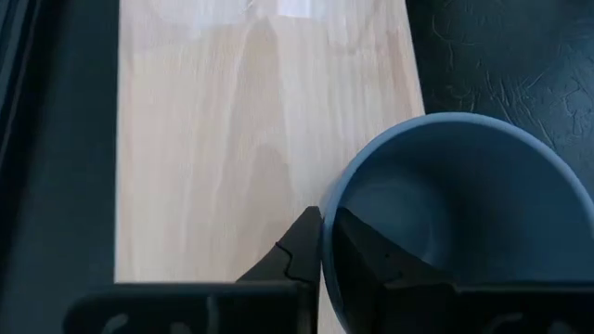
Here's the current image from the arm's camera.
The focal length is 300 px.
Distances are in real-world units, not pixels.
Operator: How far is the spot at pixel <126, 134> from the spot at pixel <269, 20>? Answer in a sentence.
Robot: From the spot at pixel <126, 134> to the spot at pixel <269, 20> it is 0.113 m.
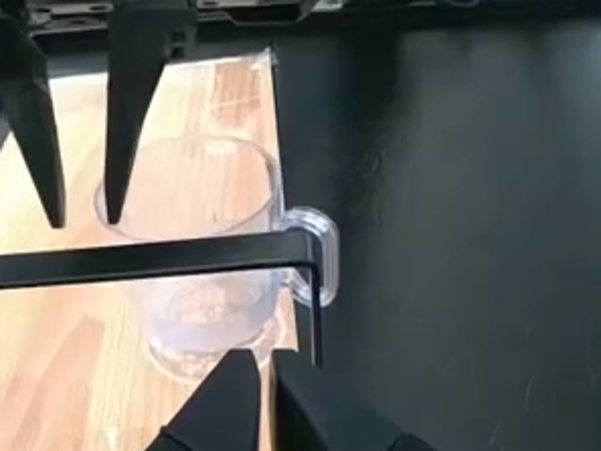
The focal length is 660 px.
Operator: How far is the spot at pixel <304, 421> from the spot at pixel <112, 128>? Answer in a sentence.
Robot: From the spot at pixel <304, 421> to the spot at pixel <112, 128> it is 0.174 m.
